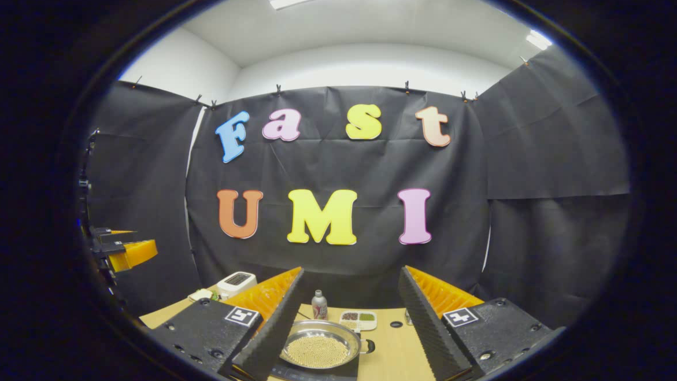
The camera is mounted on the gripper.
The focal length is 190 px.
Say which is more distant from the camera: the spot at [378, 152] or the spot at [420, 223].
spot at [378, 152]
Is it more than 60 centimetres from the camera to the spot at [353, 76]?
Yes.
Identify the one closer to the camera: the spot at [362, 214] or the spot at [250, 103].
spot at [362, 214]
